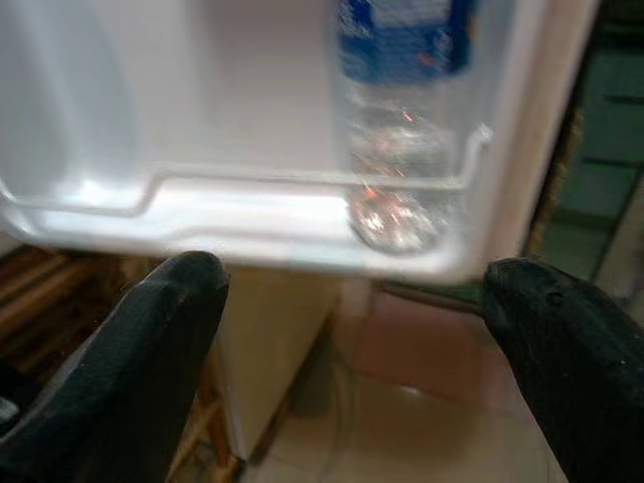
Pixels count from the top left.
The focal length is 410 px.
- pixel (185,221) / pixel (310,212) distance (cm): 7.9
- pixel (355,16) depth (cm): 17.4
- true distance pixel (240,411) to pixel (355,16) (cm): 65.9
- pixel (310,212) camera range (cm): 25.3
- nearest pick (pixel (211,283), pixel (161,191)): pixel (211,283)
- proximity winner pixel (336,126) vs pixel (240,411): pixel (336,126)
